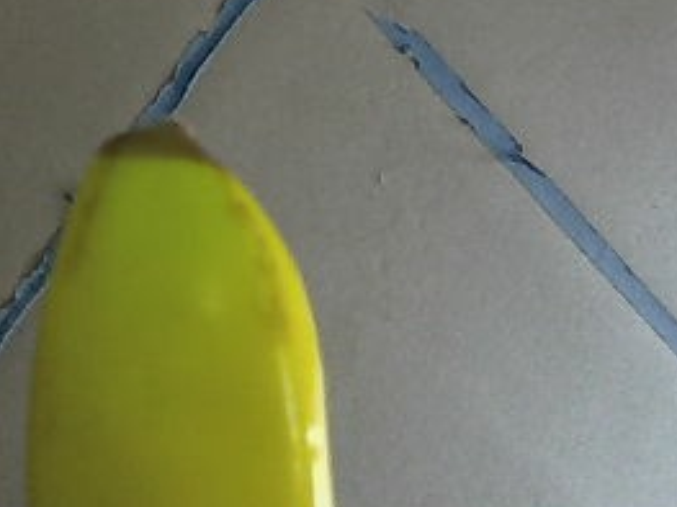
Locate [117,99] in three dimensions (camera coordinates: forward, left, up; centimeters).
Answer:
(33.5, 6.3, 4.4)

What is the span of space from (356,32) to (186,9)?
0.063 meters

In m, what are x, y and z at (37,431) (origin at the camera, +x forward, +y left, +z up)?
(0.173, 0.044, -0.026)

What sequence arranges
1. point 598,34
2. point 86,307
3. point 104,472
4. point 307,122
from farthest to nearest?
1. point 598,34
2. point 307,122
3. point 86,307
4. point 104,472

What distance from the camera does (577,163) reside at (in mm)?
455

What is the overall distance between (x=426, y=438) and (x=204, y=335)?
0.257 metres

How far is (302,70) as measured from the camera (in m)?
0.373

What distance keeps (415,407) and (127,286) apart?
24.9 centimetres

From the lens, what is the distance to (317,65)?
1.234ft

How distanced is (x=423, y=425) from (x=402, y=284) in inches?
2.06

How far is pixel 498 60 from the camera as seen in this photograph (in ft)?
1.386

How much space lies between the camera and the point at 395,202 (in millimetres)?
404

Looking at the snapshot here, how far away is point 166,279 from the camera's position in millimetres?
189

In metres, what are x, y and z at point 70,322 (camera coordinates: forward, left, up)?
(0.188, 0.042, -0.011)

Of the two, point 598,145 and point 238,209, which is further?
point 598,145

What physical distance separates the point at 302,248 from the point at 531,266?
0.103m

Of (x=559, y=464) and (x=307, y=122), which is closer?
(x=307, y=122)

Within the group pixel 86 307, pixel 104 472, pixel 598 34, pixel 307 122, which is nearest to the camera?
pixel 104 472

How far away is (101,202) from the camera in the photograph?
199 mm

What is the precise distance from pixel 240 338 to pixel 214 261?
0.016 m

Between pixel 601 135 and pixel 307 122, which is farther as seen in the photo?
pixel 601 135

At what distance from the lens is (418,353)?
1.384 ft

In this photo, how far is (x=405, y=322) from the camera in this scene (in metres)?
0.415
